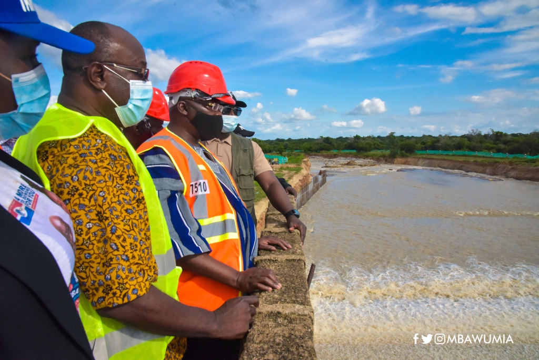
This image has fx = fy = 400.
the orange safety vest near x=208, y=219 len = 0.6 m.
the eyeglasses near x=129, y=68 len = 0.2 m.
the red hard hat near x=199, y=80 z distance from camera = 1.5 m.
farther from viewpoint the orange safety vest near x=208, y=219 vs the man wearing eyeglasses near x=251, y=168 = The man wearing eyeglasses.
